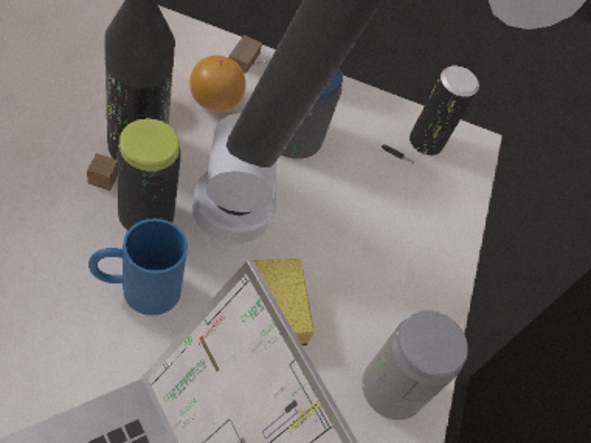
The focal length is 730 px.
How far away from the viewer does the block located at [103, 172] sit? Give it in centimetres.
89.3 centimetres

How far away from the viewer does the bottle located at [138, 50] sit? Give it in centimetres.
78.1 centimetres

How far away from the viewer does the mug located at [148, 253] sit? Give it in centimetres.
84.0 centimetres

How far away from the viewer does the can located at [444, 110] sit? Give it in centimetres.
97.5 centimetres

How far away from the viewer does the spot at [321, 115] sit? Give it in centimetres.
92.9 centimetres

How far away from the viewer does the spot at [236, 208] sit? Give it in centimetres.
85.6 centimetres

